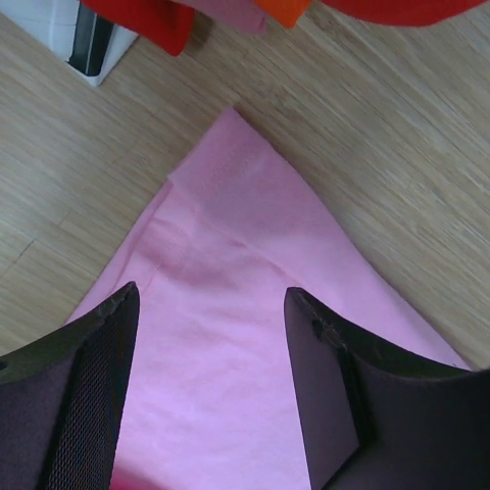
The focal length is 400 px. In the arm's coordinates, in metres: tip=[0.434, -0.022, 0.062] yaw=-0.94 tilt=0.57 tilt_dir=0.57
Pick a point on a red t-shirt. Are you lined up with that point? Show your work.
Red t-shirt: at (141, 16)
Spot straight below the gripper: (211, 255)
Gap right in the picture ≈ -0.025 m
Gap up in the picture ≈ 0.098 m
Picture right, in the arm's axes = (cos(yaw), sin(yaw)) = (cos(-0.94), sin(-0.94)) = (0.590, -0.808)
Picture up, in the arm's axes = (-sin(yaw), cos(yaw)) = (0.808, 0.590)
Move = gap right × picture right + gap up × picture up = -0.025 × (0.590, -0.808) + 0.098 × (0.808, 0.590) = (0.064, 0.078) m
New position = tip + move = (0.434, -0.022) + (0.064, 0.078) = (0.498, 0.056) m
Distance to move = √(0.064² + 0.078²) = 0.101 m
Lined up (within 0.02 m)? 0.101 ≥ 0.02, so no
